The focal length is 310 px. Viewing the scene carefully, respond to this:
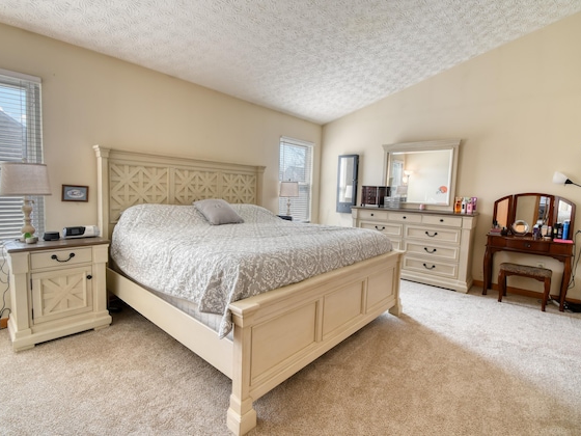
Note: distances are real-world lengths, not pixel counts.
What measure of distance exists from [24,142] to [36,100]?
381 mm

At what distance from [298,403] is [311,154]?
13.8ft

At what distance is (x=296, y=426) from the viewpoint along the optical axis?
159 cm

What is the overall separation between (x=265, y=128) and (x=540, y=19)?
3402 mm

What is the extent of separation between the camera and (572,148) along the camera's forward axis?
3.46 m

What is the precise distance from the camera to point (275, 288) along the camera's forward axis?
1719 mm

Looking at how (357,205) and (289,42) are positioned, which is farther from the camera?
(357,205)

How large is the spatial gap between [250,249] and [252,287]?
0.29m

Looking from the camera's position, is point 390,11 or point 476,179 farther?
point 476,179

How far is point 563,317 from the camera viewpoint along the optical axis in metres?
3.14

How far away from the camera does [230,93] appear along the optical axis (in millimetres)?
3933

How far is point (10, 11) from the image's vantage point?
2.26 metres

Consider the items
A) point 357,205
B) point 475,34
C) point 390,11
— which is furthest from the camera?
point 357,205

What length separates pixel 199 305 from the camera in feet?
5.47

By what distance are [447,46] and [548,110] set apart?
1378 mm

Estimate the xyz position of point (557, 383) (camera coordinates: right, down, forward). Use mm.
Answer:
(1748, 1083, 2017)

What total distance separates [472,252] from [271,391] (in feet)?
11.2

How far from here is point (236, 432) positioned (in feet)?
5.01

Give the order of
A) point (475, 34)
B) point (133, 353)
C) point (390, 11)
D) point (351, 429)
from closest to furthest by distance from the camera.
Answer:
1. point (351, 429)
2. point (133, 353)
3. point (390, 11)
4. point (475, 34)

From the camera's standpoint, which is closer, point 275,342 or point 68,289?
point 275,342

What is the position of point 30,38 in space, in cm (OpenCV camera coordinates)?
(-215, -148, 250)

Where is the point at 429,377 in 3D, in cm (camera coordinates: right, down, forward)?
(92, 106, 204)

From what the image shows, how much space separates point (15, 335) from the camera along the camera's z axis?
7.08 feet
